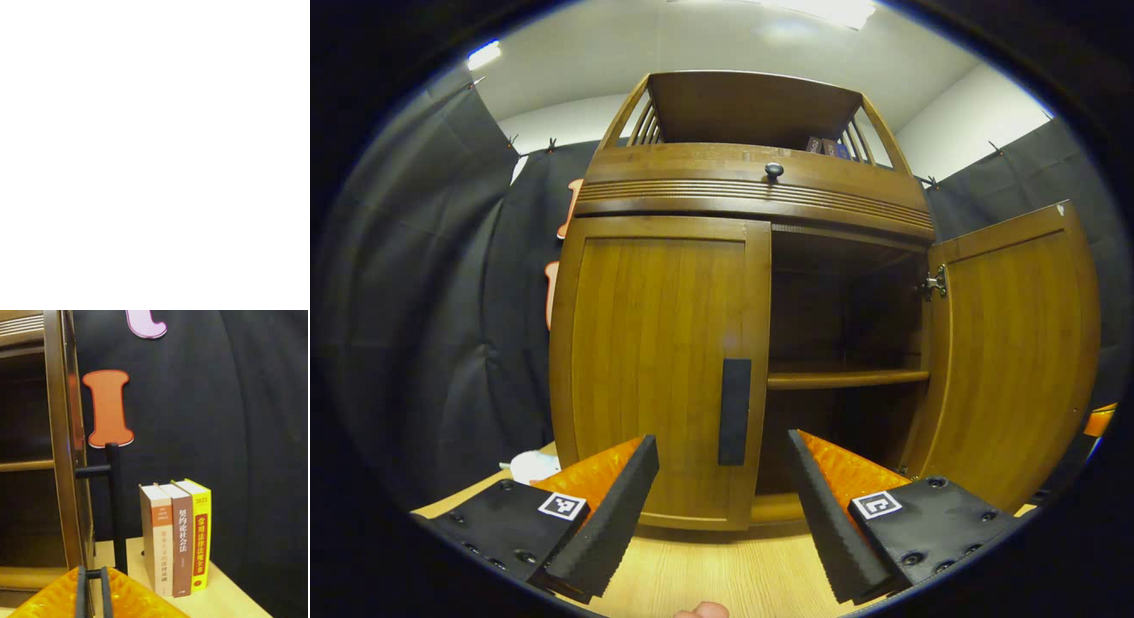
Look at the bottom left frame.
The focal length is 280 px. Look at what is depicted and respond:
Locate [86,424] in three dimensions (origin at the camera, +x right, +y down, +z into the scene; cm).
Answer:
(-25.1, -16.6, 97.6)

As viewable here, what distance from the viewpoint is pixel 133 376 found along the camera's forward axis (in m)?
1.004

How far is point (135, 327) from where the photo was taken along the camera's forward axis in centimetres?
98.6

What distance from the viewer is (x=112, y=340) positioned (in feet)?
3.179

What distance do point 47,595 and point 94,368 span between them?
3.290 feet

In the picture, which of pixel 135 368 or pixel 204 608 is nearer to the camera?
pixel 204 608

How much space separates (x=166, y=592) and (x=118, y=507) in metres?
0.523

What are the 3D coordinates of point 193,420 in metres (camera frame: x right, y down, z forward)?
(0.163, -0.194, 1.077)

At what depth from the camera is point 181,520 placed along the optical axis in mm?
548

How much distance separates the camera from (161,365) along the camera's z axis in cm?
102.9

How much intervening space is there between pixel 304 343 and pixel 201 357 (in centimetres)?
46.2

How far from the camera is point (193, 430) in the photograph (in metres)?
1.081

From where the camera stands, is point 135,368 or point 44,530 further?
point 135,368

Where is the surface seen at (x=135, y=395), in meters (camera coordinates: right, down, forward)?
(-0.064, -0.300, 1.014)

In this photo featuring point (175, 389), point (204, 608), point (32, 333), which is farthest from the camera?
point (175, 389)

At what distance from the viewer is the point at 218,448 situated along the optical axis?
111.1cm

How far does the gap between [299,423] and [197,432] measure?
42.2cm

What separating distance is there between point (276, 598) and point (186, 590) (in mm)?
685

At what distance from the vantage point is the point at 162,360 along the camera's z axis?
3.373 ft

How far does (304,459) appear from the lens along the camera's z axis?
2.916ft

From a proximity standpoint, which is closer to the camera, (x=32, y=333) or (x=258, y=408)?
(x=32, y=333)

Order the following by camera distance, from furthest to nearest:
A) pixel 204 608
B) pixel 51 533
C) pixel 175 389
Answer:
pixel 175 389 → pixel 51 533 → pixel 204 608

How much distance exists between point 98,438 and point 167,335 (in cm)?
58.1
